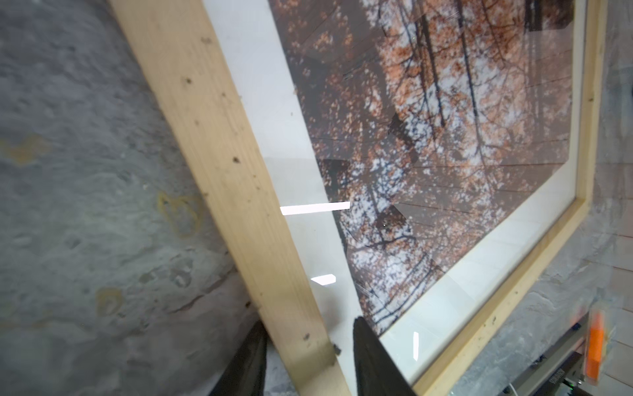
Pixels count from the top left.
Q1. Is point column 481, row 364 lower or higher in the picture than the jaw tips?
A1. Lower

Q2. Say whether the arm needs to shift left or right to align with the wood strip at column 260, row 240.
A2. Left

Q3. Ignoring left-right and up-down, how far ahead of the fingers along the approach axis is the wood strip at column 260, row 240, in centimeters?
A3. 0.5 centimeters

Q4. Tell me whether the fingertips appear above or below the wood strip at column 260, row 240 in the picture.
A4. Below

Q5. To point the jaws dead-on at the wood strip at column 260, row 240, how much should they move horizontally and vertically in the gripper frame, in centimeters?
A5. Left by 1.7 centimeters; up by 4.1 centimeters

